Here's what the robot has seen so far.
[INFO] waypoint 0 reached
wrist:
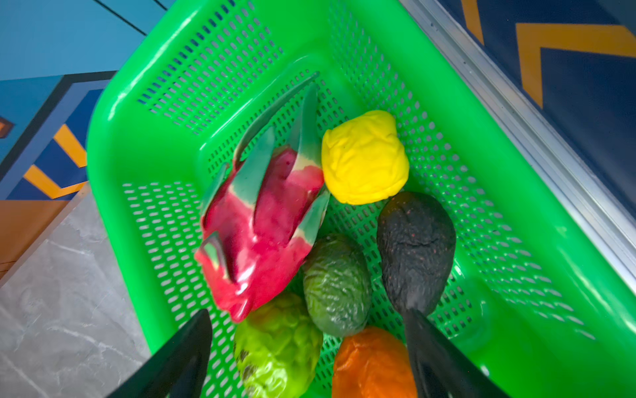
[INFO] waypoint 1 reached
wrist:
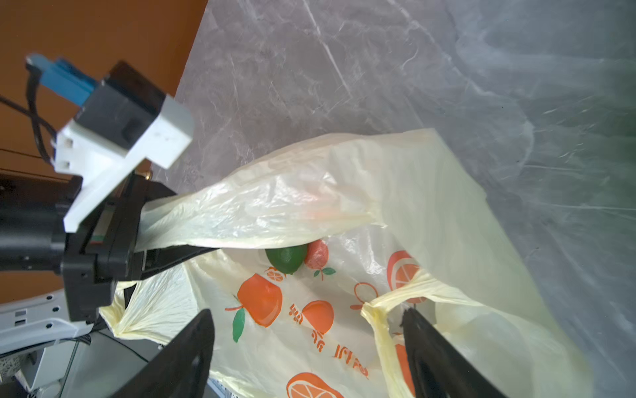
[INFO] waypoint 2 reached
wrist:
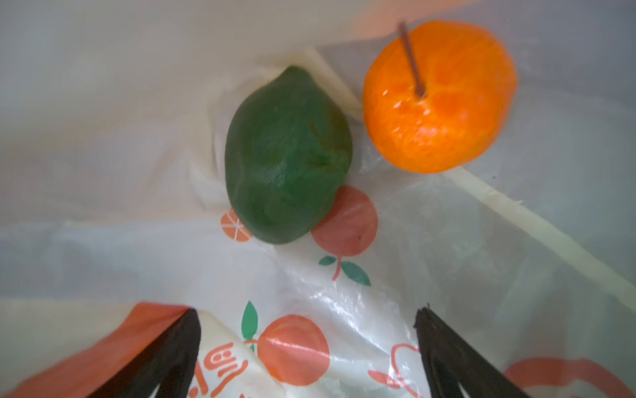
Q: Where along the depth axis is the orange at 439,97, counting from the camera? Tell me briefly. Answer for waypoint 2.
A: I'd estimate 8.6 cm.
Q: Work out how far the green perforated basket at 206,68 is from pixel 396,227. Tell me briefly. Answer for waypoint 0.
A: Just about 21.4 cm.
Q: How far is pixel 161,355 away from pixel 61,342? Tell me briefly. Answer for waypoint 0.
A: The distance is about 50.0 cm.
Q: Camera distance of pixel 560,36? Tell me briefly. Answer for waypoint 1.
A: I'd estimate 26.6 cm.
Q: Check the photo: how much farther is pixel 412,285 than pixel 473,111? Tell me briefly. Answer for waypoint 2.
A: 4.3 cm.
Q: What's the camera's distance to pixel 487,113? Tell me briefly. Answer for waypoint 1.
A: Roughly 28.5 cm from the viewpoint.
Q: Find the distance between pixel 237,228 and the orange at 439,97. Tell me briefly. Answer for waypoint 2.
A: That's roughly 15.3 cm.
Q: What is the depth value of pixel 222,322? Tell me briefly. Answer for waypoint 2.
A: The camera is 18.4 cm from pixel 222,322.
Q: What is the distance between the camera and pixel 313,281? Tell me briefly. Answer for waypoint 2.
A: Roughly 15.2 cm.
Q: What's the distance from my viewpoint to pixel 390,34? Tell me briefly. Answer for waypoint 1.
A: That's 36.0 cm.
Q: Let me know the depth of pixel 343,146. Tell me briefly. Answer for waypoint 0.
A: Pixel 343,146 sits about 16.2 cm away.
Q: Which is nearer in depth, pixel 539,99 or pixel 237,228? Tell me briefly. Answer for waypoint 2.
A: The closer one is pixel 539,99.
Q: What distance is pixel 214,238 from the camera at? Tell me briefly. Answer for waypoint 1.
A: About 15.9 cm.
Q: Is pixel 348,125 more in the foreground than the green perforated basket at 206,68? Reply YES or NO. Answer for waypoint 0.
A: YES
